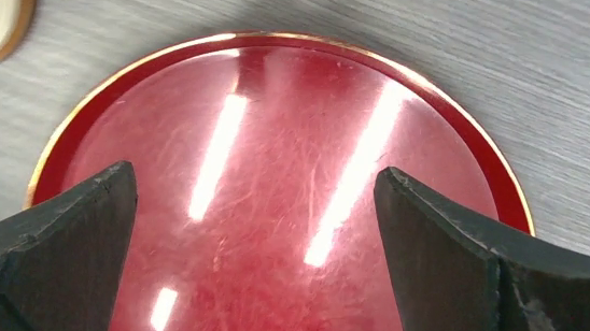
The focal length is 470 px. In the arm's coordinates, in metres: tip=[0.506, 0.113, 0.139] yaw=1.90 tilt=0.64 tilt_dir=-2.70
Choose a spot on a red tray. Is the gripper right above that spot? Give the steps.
Red tray: pixel (257, 120)
Spot straight below the gripper: (274, 100)
Gap right in the picture: about -0.011 m
Gap up in the picture: about -0.012 m
Picture right, in the arm's axes = (cos(yaw), sin(yaw)) = (cos(1.90), sin(1.90)) = (-0.323, 0.946)
Picture up, in the arm's axes = (-sin(yaw), cos(yaw)) = (-0.946, -0.323)
Move = gap right * picture right + gap up * picture up = -0.011 * (-0.323, 0.946) + (-0.012) * (-0.946, -0.323) = (0.015, -0.007) m
Target = tip + move = (0.506, 0.113) + (0.015, -0.007) = (0.521, 0.106) m
Length of the move = sqrt(0.015^2 + (-0.007)^2) = 0.017 m
Lined up (within 0.02 m)? 0.017 < 0.02, so yes
